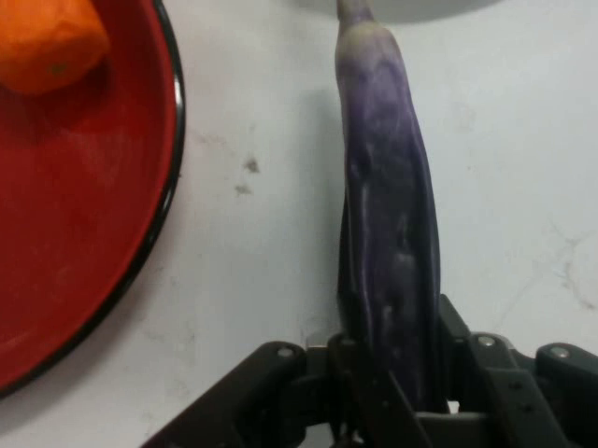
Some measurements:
- the spot at pixel (x=122, y=84) z distance from camera: 263 millimeters.
- estimated 3D distance, the spot at pixel (x=2, y=178) to the eggplant seen at (x=388, y=234): 193 millimeters.
- range to the red plate seen at (x=75, y=234): 258 millimeters.
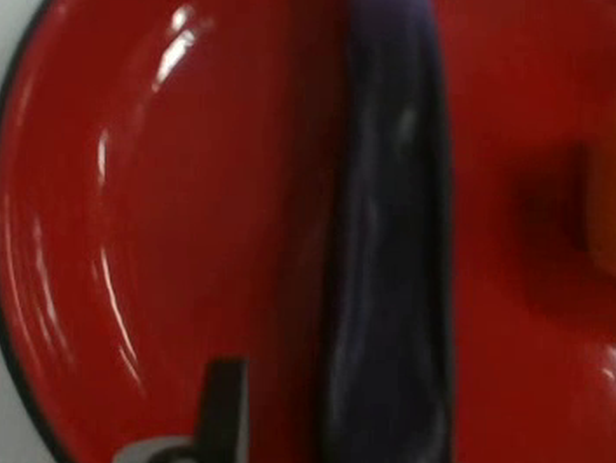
- the eggplant seen at (x=388, y=248) z distance from camera: 268 millimeters.
- estimated 3D distance, the red plate seen at (x=149, y=128) to the eggplant seen at (x=388, y=248): 90 millimeters.
- range to the red plate seen at (x=149, y=128): 315 millimeters.
